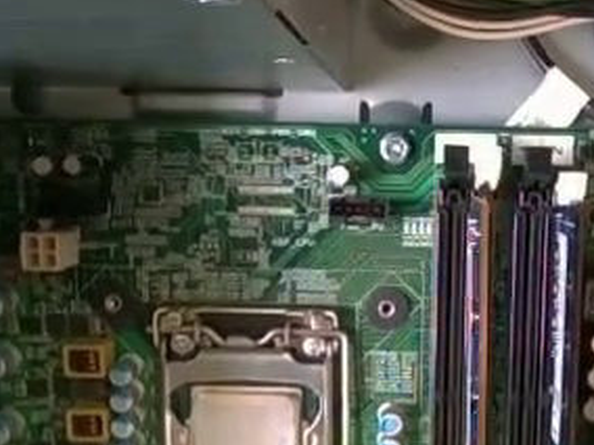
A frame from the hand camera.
- farther from camera: point column 569, row 205 or point column 134, row 109?
- The more distant is point column 134, row 109.
- From this vantage point, how far off is the motherboard located at column 289, row 209?
- 22.6 cm or so.
- Depth to point column 283, row 147, please.
- 22.5 cm.
- Would point column 264, row 364 be more than 50 cm from the camera in this shot?
- Nope.
- Say the depth of point column 431, row 437.
- 22.0 cm, roughly.
- Find the depth of point column 268, row 161.
- 22.6 cm or so.
